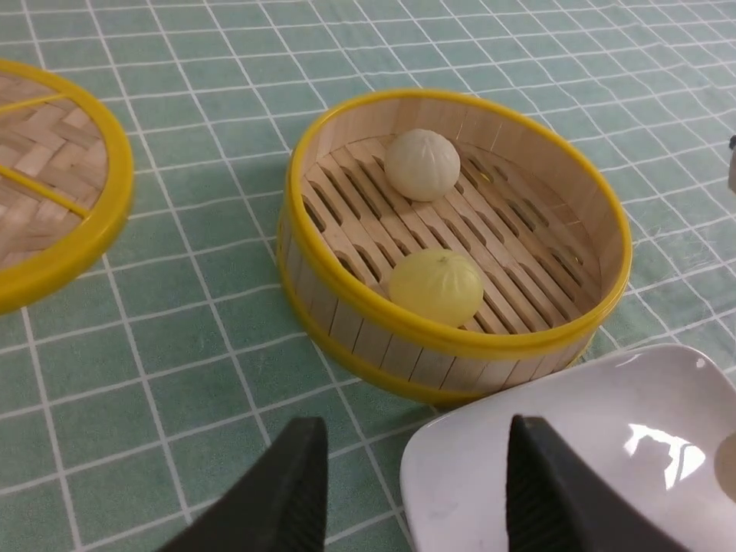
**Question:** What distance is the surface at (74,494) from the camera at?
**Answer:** 33.1 centimeters

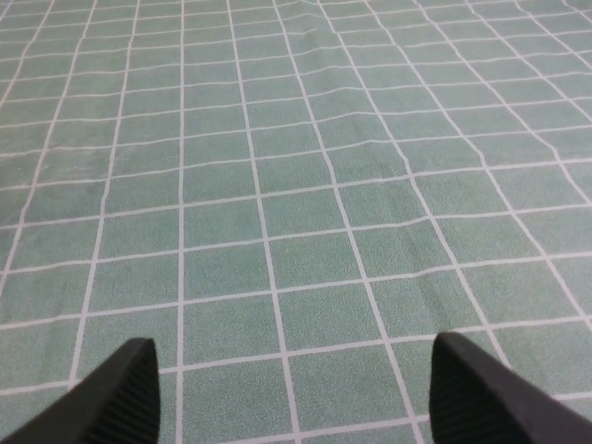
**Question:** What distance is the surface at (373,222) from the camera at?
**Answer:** 32.4 centimeters

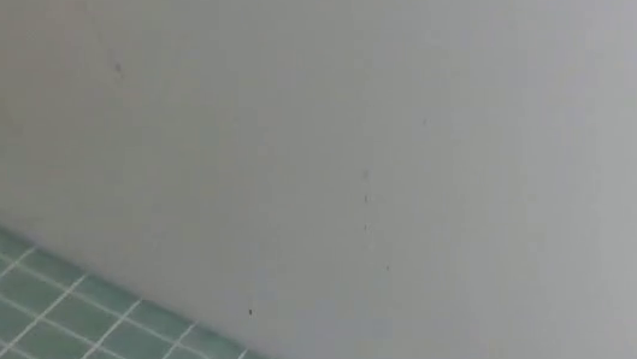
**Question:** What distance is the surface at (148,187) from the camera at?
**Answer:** 85.9 centimeters

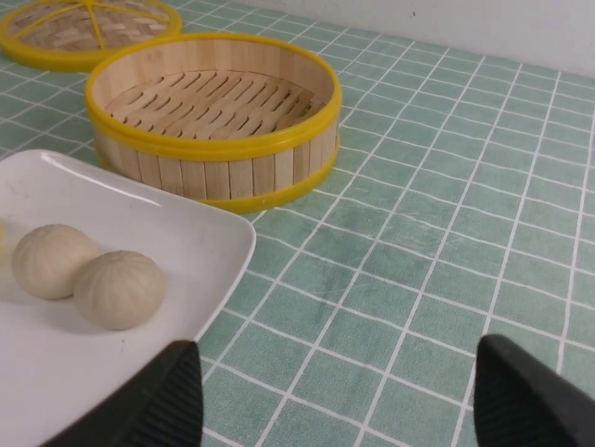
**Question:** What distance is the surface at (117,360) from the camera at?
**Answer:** 34.0 centimeters

